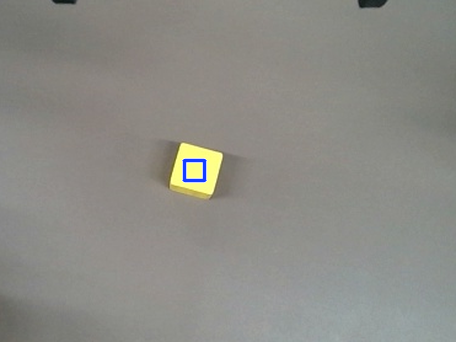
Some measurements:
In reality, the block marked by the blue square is 5.5 cm wide.
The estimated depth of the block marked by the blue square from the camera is 53.3 cm.
